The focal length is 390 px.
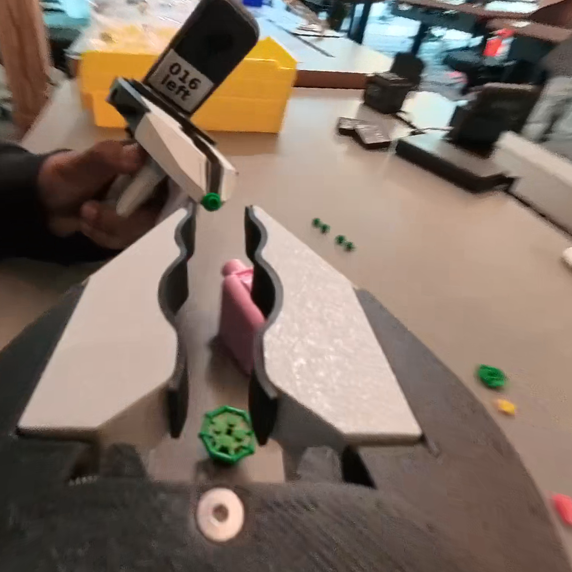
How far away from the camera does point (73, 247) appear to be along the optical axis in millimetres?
276

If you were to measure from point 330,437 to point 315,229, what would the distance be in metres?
0.33

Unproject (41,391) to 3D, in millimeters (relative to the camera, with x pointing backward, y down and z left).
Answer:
(-65, 19, 44)

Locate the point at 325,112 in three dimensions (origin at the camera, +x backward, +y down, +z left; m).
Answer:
(-0.669, -0.303, -0.062)

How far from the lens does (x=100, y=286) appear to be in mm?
88

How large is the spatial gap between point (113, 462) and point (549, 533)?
0.06 meters

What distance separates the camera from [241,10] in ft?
0.77

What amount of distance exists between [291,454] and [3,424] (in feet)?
0.17

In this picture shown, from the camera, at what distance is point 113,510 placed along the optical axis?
51mm

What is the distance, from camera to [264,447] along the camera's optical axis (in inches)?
8.60

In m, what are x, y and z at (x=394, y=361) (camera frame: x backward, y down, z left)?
(-0.082, 0.014, -0.020)

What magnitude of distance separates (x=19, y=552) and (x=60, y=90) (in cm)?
74.5

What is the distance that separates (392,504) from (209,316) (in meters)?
0.23

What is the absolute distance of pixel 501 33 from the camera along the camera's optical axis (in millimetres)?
3196

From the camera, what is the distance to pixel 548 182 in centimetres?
56.0

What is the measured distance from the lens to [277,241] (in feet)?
0.37

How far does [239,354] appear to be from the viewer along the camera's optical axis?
24.6cm
